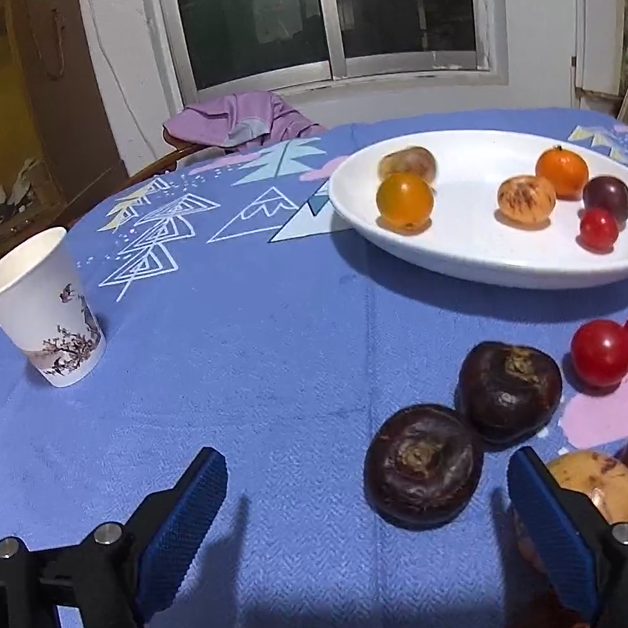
Please work out how wide the dark round fruit is. I need it in metres. Leave out the unit. Answer: 0.039
What's the camera depth reading for the tablecloth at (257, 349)? I need it in metres. Leave out the unit. Answer: 0.204
